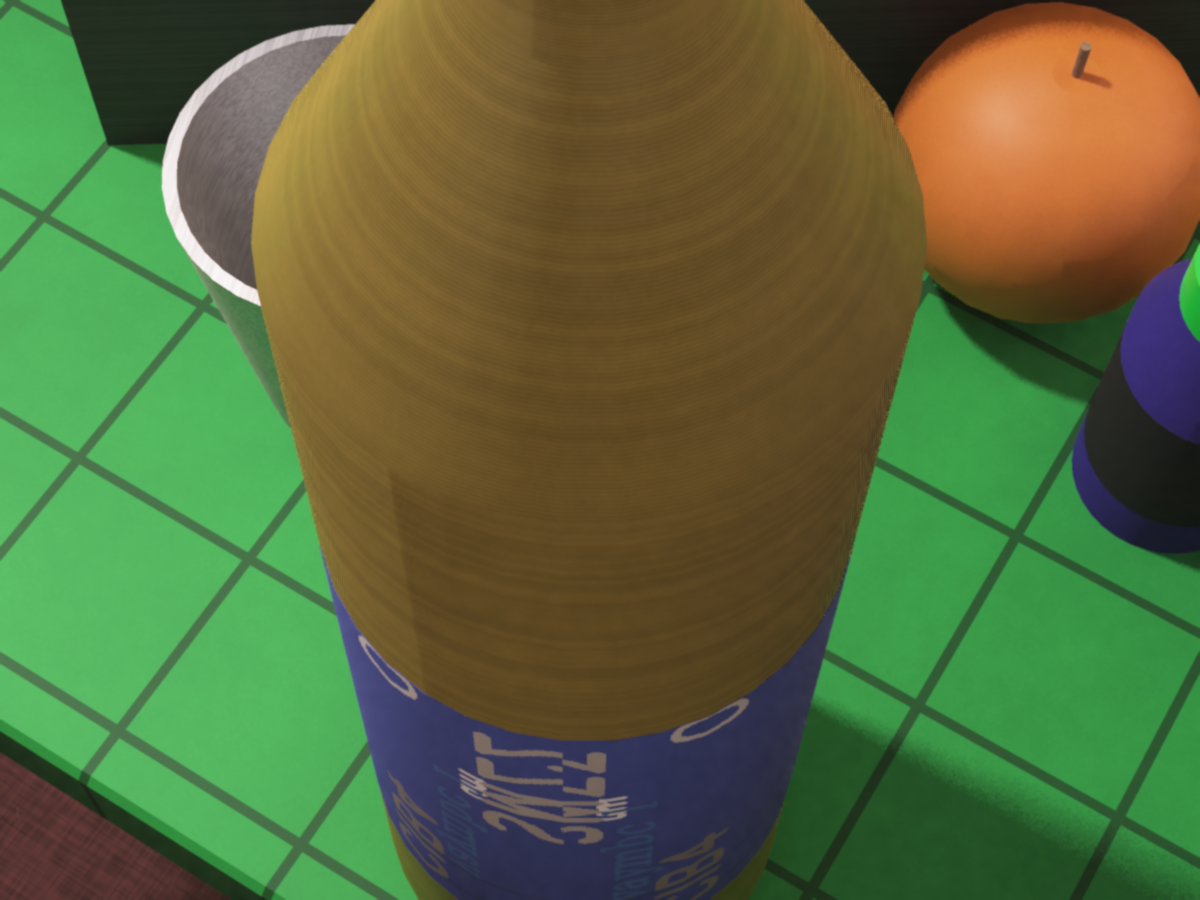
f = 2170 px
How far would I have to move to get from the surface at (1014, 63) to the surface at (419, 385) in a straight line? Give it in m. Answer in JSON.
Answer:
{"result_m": 0.279}
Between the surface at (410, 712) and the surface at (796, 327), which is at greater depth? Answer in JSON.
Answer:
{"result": "surface at (410, 712)"}
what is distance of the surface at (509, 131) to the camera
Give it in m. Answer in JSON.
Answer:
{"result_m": 0.235}
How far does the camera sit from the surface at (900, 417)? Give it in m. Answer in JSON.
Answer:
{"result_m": 0.535}
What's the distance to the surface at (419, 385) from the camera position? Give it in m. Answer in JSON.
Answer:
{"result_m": 0.258}
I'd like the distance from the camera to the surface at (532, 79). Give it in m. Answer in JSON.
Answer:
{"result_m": 0.231}
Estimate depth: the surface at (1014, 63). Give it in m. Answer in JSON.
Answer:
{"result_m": 0.499}
